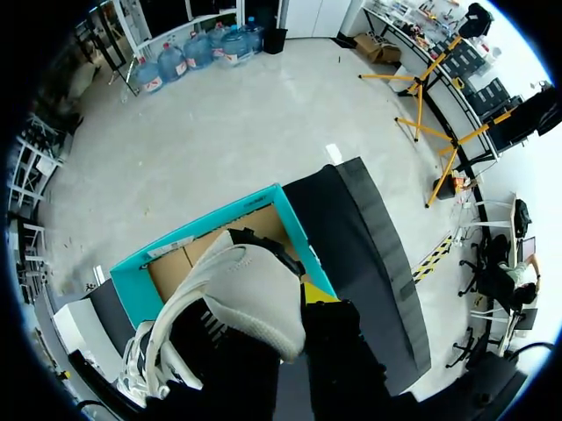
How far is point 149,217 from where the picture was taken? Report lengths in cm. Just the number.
109.7
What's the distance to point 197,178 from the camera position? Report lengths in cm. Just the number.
119.4
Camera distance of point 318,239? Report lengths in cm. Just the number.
45.4
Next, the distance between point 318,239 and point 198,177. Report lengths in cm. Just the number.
111.0
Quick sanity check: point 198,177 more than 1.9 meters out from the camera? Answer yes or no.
No
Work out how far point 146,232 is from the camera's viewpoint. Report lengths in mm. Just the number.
1078
